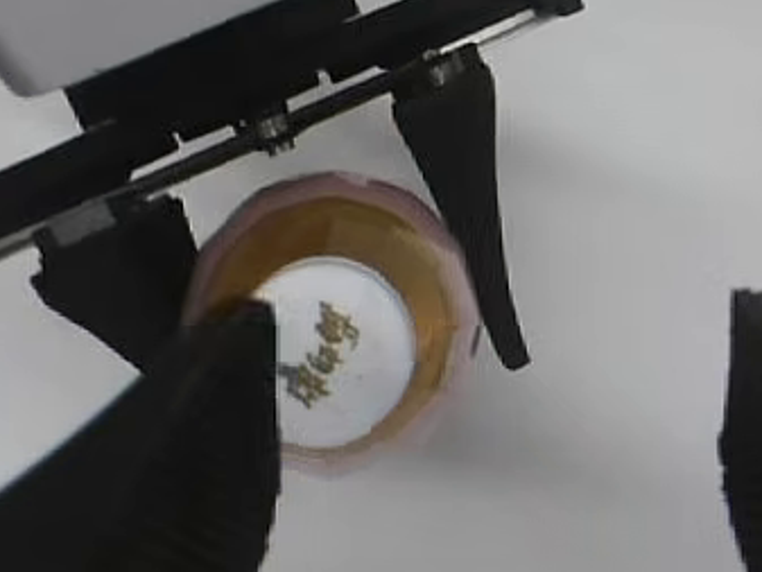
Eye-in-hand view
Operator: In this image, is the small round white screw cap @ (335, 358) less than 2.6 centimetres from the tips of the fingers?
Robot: no
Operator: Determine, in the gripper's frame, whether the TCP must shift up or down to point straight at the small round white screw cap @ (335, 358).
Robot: down
